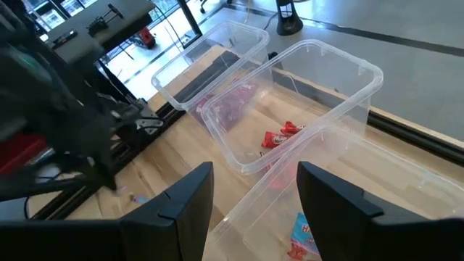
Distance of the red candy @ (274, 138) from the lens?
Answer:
517mm
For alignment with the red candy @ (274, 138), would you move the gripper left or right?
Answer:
Right
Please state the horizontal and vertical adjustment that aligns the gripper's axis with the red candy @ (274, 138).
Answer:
Right 71mm / down 142mm
